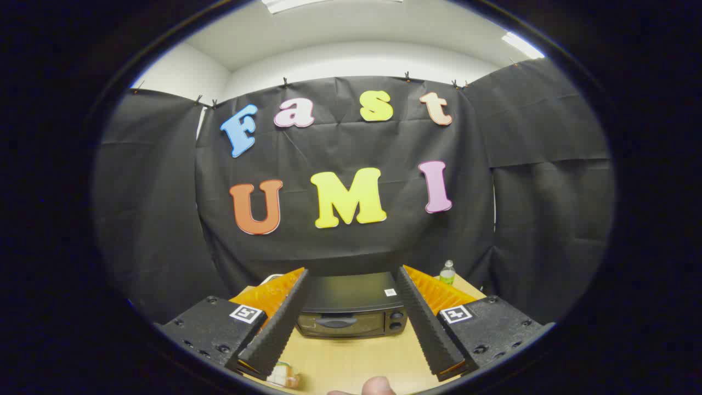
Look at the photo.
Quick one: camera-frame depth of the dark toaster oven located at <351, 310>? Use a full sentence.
The dark toaster oven located at <351, 310> appears at a camera distance of 15.0 in.
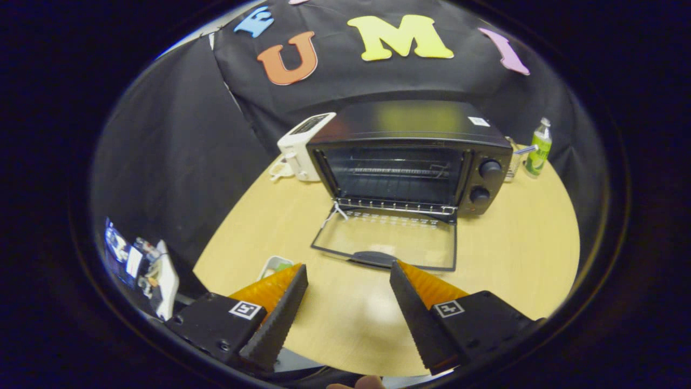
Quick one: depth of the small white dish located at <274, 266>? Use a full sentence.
The small white dish located at <274, 266> appears at a camera distance of 11.9 in.
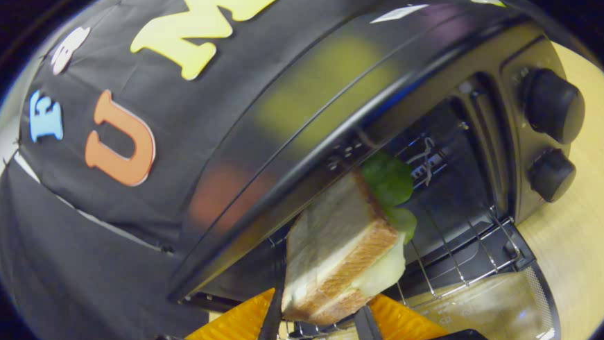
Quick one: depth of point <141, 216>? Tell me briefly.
Point <141, 216> appears at a camera distance of 24.6 in.
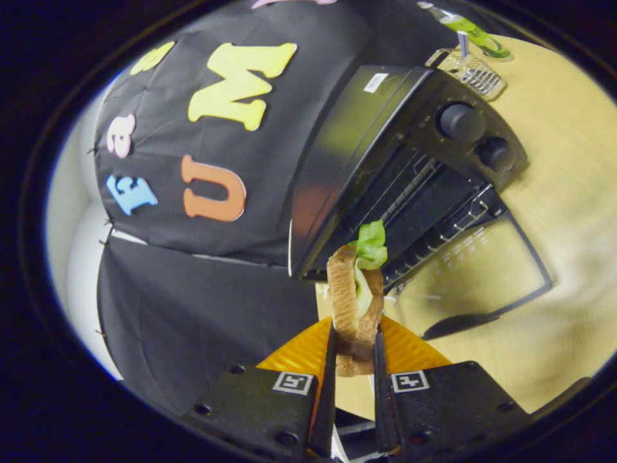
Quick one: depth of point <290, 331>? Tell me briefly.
Point <290, 331> appears at a camera distance of 35.9 in.
